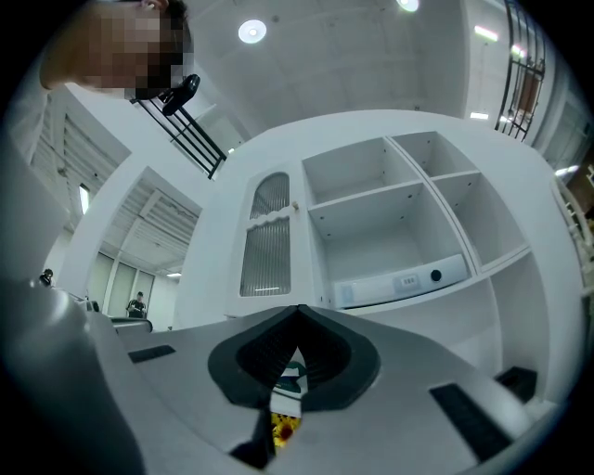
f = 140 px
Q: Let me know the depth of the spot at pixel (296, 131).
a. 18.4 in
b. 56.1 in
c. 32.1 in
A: b.
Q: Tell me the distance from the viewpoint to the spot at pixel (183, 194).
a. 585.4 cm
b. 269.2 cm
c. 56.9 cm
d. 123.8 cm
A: d.
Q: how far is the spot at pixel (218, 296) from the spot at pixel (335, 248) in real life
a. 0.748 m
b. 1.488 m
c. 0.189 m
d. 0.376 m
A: a.
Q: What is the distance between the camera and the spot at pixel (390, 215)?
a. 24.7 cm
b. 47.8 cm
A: b.
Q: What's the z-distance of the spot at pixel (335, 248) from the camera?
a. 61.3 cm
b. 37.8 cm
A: a.
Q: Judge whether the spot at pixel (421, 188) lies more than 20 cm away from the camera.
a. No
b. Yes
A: b.
